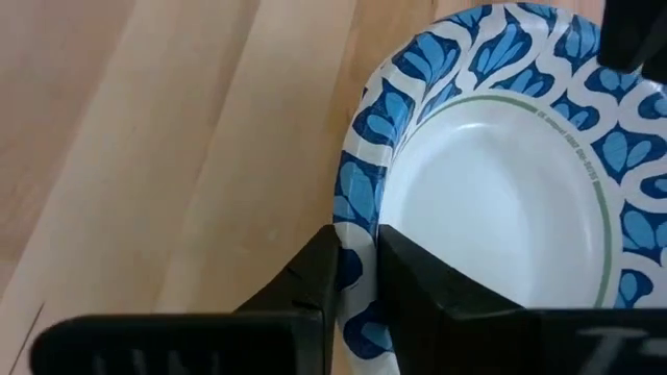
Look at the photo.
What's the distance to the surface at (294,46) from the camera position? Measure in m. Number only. 0.157
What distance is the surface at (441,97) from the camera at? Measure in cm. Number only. 12.7
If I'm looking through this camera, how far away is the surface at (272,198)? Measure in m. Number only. 0.143
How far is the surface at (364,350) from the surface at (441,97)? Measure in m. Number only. 0.092
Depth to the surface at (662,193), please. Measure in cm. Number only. 13.8
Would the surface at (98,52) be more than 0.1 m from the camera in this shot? Yes.
